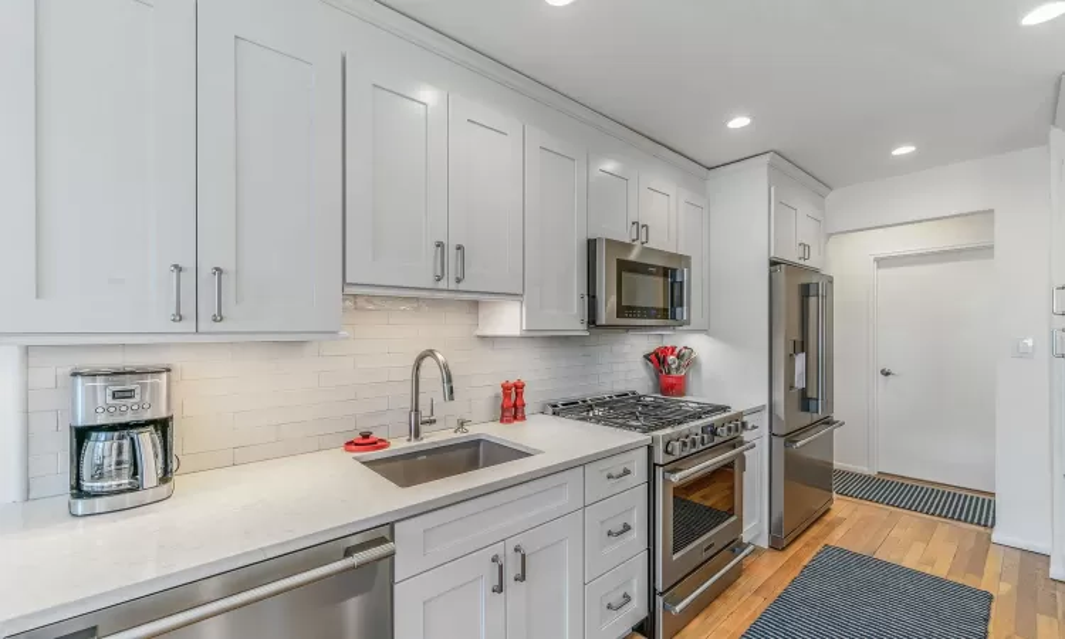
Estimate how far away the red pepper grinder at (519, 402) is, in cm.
243.8
